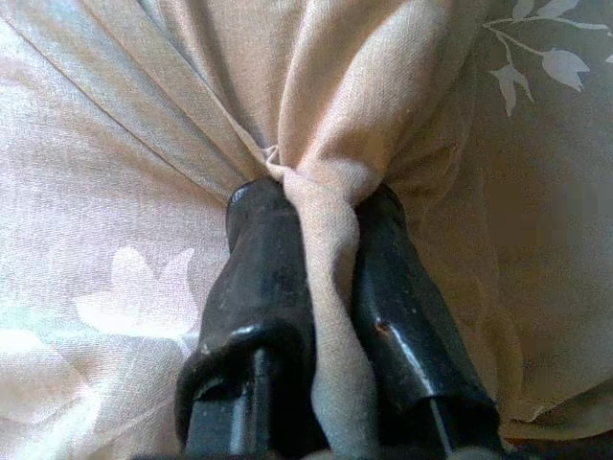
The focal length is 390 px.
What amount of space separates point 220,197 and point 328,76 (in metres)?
0.04

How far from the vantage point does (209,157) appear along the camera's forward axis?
0.285ft

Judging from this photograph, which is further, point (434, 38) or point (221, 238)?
point (221, 238)

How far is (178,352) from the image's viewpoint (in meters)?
0.08

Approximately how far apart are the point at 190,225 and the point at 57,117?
0.04 metres

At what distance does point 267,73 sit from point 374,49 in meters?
0.02

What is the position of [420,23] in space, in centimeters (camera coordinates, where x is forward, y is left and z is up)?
(6.4, -1.9, 3.4)

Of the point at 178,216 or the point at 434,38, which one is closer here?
the point at 434,38

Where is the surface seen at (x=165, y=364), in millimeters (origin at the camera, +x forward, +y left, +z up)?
(75, 27, -26)

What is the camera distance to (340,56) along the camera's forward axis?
69 millimetres

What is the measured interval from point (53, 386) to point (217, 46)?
0.07 meters

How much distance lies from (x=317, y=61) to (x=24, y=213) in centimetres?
6.9

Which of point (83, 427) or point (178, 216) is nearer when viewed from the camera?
point (83, 427)

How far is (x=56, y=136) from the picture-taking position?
0.08 meters

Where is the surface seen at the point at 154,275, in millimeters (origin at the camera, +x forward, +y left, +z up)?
(84, 33, -10)

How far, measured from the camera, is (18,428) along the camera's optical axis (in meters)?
0.07

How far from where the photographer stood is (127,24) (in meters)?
0.08

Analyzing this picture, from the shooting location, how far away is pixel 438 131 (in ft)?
0.29

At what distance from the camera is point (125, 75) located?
0.08 meters

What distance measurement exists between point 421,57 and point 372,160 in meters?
0.02

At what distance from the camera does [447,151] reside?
0.09 metres
